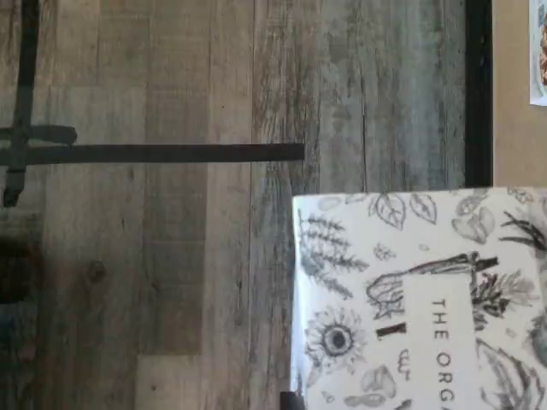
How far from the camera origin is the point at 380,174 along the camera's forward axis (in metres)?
0.542

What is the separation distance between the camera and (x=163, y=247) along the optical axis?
53.3 cm

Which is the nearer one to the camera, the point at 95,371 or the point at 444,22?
the point at 95,371

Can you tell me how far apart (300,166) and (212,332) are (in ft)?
0.637

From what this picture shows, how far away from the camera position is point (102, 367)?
20.49 inches

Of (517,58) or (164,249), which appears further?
(164,249)

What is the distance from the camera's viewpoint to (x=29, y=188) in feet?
1.765

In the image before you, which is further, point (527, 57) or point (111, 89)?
point (111, 89)

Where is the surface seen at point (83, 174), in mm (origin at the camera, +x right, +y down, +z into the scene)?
(-206, -41, 540)

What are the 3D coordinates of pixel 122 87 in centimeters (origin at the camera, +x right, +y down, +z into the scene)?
(-16.7, -13.4, 54.8)

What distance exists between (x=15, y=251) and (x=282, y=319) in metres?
0.254

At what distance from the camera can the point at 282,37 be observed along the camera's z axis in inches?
21.80

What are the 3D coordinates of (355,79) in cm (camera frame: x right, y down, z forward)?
(8.0, -14.3, 55.0)

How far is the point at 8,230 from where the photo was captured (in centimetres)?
53.4

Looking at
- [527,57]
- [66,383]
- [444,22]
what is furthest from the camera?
[444,22]

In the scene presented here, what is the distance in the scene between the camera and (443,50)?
55.4 cm

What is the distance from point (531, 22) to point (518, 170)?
137mm

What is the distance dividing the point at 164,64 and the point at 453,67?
0.308 meters

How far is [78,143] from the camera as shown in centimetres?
54.3

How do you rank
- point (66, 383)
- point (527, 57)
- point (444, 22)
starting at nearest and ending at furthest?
point (527, 57), point (66, 383), point (444, 22)

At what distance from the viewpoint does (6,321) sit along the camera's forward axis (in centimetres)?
52.5

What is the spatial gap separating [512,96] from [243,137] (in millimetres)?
262

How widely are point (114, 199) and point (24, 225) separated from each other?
0.311 feet
